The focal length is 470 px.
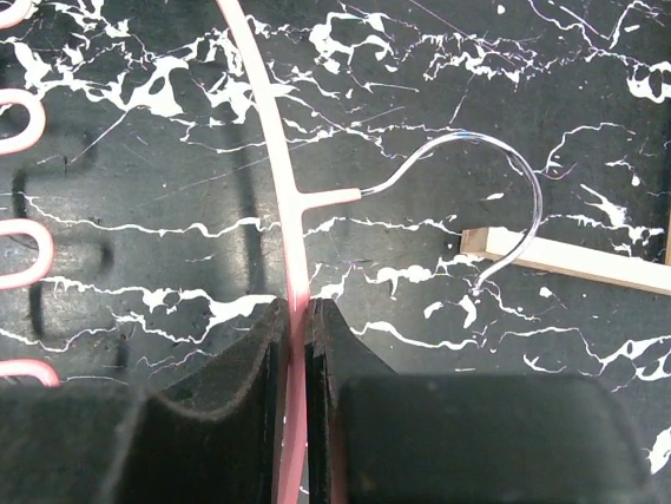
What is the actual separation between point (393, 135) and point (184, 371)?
0.149m

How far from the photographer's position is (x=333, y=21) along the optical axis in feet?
0.742

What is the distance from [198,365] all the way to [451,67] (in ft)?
0.635

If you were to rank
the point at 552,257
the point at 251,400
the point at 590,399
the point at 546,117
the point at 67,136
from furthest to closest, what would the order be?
the point at 546,117, the point at 552,257, the point at 67,136, the point at 251,400, the point at 590,399

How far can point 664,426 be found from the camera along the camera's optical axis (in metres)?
0.272

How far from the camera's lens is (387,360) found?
22.8 centimetres

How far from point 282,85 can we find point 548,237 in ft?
0.533

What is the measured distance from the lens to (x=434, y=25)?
0.241m

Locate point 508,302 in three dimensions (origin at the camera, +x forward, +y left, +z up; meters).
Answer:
(0.247, -0.092, -0.027)

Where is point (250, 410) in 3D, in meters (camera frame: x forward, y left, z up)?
(0.076, 0.014, -0.026)

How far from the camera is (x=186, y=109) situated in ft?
0.677

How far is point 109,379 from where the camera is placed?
0.637 ft

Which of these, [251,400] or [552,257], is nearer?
[251,400]

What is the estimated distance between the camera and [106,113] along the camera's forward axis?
0.197 m

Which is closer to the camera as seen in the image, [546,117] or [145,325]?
[145,325]

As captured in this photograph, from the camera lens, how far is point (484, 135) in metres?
0.246

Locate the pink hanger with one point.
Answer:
(297,204)

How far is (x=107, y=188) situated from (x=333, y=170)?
0.101 meters
